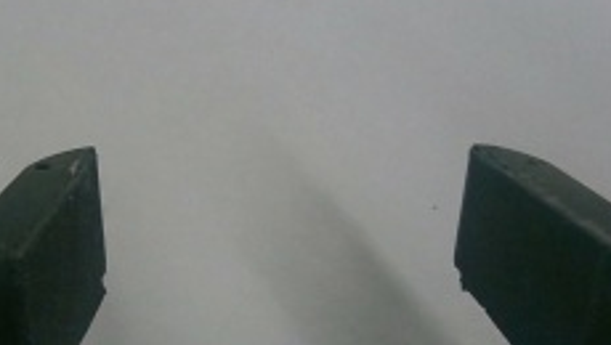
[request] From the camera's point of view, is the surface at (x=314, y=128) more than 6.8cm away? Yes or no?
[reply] Yes.
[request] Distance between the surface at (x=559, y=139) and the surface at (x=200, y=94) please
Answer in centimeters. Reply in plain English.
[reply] About 9.4cm, straight-line.
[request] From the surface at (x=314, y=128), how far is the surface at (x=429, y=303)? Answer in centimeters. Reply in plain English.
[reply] That's roughly 5.3cm.
